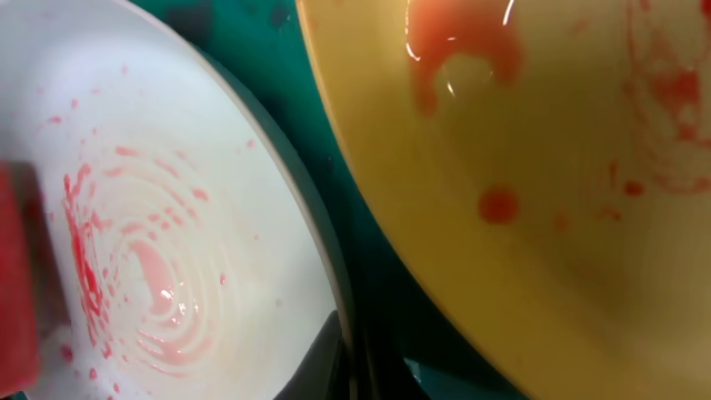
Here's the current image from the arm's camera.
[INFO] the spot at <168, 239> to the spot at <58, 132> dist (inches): 2.7
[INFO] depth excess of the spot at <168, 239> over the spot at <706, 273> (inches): 2.4
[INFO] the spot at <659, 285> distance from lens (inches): 2.6
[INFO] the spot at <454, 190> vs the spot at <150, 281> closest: spot at <454, 190>
